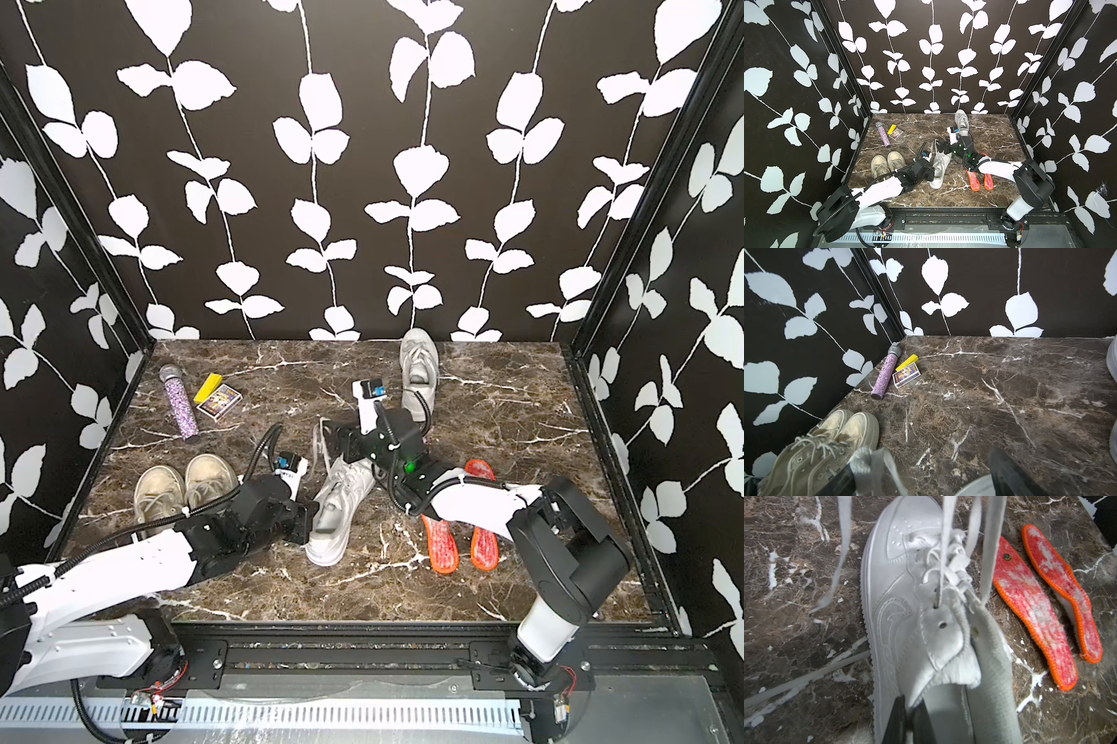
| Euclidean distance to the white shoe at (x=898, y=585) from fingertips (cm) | 8 |
